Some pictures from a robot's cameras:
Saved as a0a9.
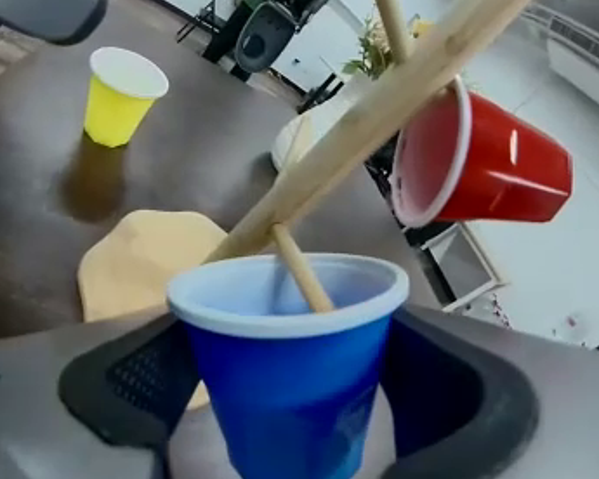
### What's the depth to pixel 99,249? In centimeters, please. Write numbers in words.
sixteen centimetres

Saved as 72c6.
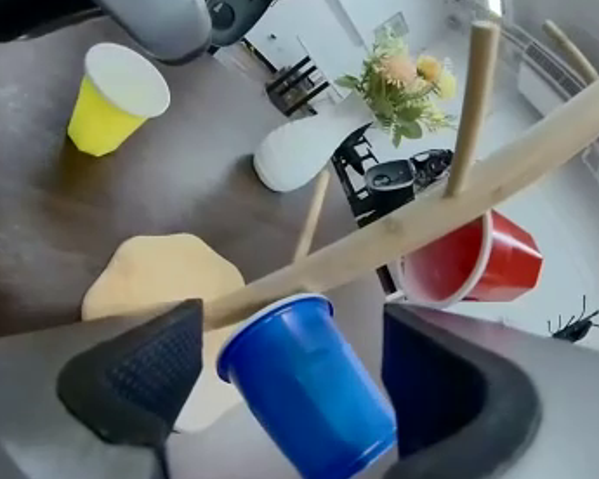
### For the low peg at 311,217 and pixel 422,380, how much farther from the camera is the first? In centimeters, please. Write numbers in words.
eleven centimetres

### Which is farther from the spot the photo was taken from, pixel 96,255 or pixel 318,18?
pixel 318,18

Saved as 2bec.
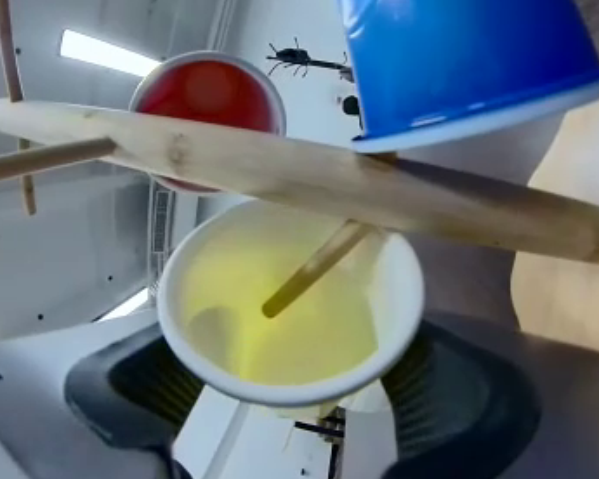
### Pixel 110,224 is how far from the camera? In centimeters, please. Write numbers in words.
two hundred eighty-two centimetres

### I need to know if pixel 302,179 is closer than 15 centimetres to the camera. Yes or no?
yes

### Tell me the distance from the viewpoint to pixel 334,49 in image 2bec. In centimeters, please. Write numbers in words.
two hundred sixty-four centimetres

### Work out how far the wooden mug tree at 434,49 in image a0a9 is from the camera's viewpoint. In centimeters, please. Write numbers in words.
seven centimetres

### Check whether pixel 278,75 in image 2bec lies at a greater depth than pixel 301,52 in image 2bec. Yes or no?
yes

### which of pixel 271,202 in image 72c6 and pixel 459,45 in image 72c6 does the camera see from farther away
pixel 459,45 in image 72c6

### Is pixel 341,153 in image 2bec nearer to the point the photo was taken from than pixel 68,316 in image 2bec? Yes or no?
yes

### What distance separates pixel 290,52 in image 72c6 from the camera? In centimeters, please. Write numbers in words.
three hundred twenty-two centimetres

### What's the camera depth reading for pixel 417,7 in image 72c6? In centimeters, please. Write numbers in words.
two hundred sixty-nine centimetres

